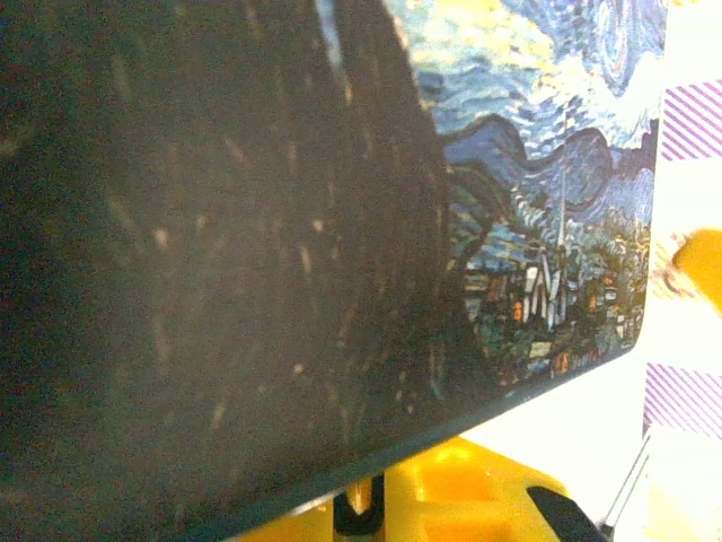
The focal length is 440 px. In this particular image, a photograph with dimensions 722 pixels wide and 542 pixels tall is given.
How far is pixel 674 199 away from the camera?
1.806ft

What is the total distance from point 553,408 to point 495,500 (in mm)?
281

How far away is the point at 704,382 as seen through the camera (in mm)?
555

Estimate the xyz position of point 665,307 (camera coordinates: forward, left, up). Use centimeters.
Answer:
(57.3, -40.6, -4.6)

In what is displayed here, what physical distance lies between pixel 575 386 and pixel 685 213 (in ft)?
1.162

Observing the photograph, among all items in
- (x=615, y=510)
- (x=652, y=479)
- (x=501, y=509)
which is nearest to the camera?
(x=501, y=509)

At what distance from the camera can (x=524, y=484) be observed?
0.207 ft

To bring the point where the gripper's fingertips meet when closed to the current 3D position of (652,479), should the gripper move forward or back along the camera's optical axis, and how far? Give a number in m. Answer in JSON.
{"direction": "forward", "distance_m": 0.519}

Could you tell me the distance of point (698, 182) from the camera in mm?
532

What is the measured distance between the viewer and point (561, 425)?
12.68 inches

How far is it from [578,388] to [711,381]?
0.347 meters

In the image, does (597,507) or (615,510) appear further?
(615,510)

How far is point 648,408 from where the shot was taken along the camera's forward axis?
60.4 centimetres

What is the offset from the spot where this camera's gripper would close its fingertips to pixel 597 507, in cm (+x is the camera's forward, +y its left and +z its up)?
(33.1, -23.4, -19.2)

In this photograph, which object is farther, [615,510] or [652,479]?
[652,479]

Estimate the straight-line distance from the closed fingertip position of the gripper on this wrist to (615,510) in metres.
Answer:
0.539

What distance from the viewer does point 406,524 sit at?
0.054 metres

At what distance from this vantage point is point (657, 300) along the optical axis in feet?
1.895

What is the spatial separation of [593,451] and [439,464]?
0.405 meters

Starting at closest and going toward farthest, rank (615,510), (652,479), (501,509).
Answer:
(501,509) < (615,510) < (652,479)

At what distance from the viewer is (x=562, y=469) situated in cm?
33.3

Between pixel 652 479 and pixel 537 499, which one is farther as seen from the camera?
pixel 652 479

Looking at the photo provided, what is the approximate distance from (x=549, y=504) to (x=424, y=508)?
0.017 m

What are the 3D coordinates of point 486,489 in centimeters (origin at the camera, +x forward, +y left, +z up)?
(6.5, -2.0, -3.2)

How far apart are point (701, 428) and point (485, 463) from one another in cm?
67.5

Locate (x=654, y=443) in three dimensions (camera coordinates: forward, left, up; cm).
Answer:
(60.3, -41.3, -23.5)
